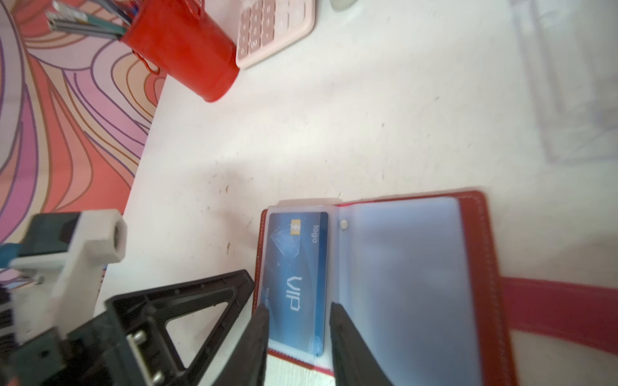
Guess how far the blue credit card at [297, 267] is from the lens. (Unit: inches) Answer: Approximately 6in.
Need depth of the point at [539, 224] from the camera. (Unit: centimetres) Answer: Depth: 10cm.
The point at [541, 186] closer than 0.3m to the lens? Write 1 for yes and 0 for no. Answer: 1
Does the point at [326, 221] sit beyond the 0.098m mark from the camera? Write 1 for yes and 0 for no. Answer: 1
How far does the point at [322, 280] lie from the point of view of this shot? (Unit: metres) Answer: I'd estimate 0.15m.
